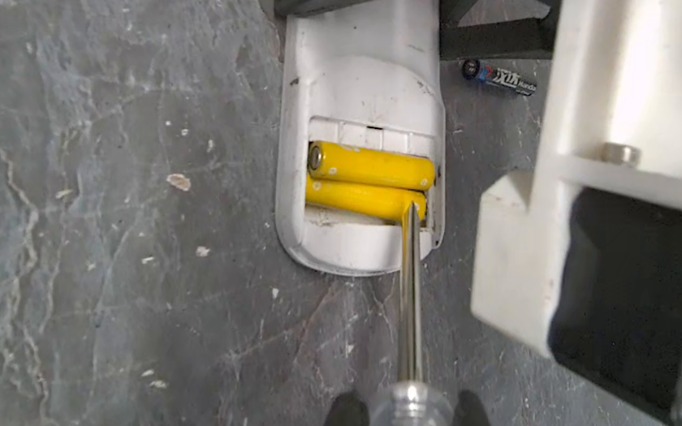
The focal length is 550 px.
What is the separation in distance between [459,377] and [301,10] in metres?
0.14

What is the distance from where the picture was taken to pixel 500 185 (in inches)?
4.30

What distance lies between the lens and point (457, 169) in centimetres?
22.2

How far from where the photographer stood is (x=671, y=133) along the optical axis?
3.59 inches

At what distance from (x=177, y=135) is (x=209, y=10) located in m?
0.04

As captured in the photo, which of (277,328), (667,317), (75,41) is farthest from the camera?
(277,328)

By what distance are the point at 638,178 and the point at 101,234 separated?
12.4cm

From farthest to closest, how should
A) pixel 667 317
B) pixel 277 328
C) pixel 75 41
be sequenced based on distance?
pixel 277 328 > pixel 75 41 > pixel 667 317

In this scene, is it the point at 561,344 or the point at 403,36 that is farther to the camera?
the point at 403,36

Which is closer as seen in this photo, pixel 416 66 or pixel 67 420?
pixel 67 420

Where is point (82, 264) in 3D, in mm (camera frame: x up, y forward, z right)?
(-10, 145, -61)

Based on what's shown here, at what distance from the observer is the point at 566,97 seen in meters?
0.09

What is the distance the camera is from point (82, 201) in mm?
145

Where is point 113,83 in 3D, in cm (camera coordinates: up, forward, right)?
(3.3, 14.8, -5.8)

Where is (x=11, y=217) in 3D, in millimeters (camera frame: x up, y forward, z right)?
(1, 137, -73)

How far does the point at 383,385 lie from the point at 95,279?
0.10m

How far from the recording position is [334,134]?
0.552 ft

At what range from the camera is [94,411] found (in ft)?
0.48

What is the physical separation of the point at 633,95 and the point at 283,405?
5.08 inches

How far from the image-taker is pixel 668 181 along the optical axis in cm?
7.9

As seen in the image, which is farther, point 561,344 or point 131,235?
point 131,235

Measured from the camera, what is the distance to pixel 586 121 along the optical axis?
3.64 inches

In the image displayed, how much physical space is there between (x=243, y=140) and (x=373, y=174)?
4.0 cm
